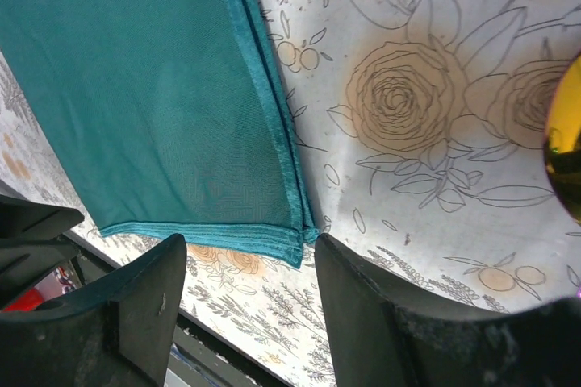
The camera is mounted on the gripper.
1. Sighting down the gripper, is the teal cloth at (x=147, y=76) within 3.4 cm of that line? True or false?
False
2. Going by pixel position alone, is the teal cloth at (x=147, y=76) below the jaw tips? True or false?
False
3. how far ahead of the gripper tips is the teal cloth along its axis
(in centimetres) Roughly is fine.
9
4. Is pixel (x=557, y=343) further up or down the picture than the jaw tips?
Down
